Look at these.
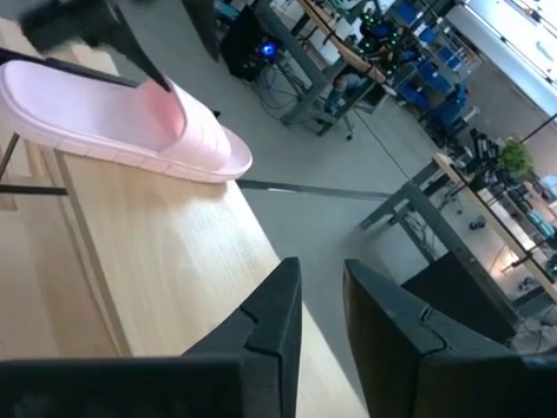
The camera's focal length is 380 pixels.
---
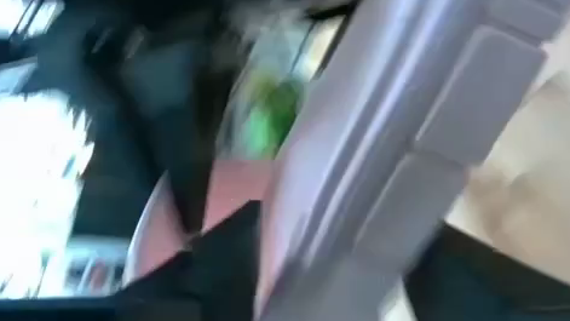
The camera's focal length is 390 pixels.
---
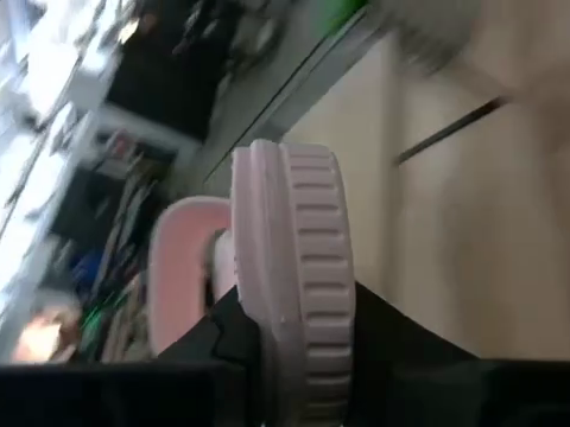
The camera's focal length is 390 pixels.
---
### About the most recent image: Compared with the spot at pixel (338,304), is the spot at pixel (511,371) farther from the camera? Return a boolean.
False

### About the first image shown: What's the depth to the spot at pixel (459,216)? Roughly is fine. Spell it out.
Two hundred eighty-four centimetres

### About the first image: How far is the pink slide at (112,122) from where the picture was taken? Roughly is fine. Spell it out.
Thirty-five centimetres

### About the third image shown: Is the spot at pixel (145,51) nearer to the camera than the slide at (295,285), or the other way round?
The slide at (295,285)

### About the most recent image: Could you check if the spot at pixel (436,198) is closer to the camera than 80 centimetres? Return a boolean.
True

